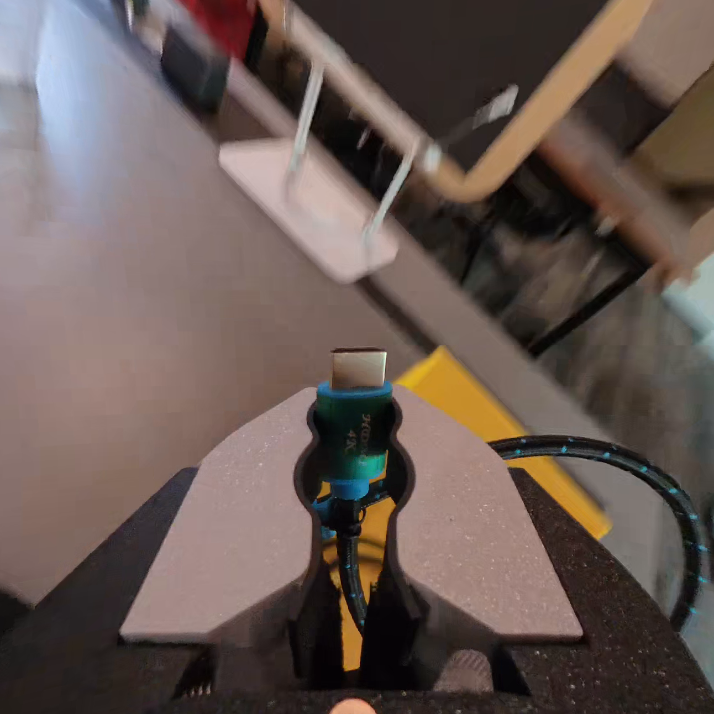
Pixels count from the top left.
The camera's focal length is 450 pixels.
The estimated depth of the spot at column 537, row 635 from the camera is six centimetres.
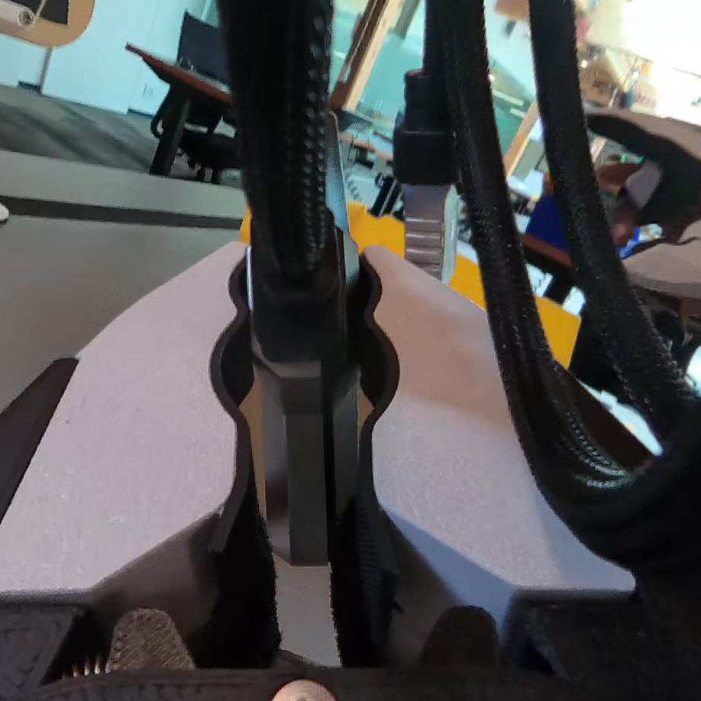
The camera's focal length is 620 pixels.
The estimated depth of the spot at column 542, row 250 from the camera is one hundred eighty-two centimetres.
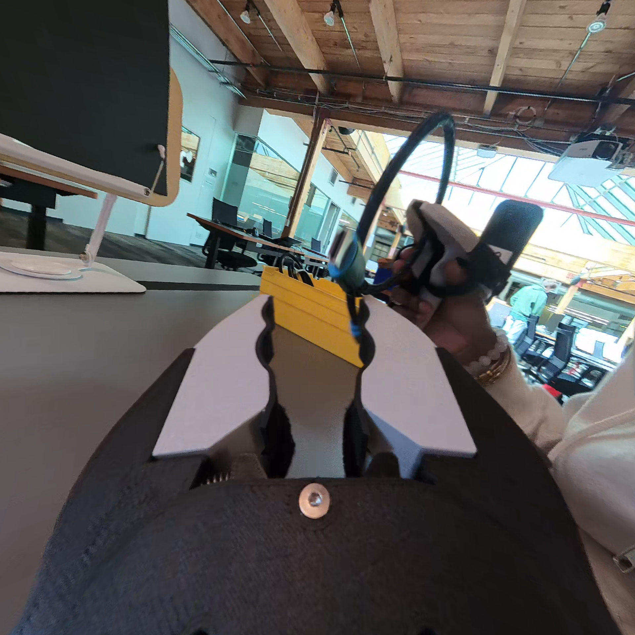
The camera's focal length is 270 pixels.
The estimated depth of the spot at column 489, row 32 from the camera is two hundred seventy-one centimetres.
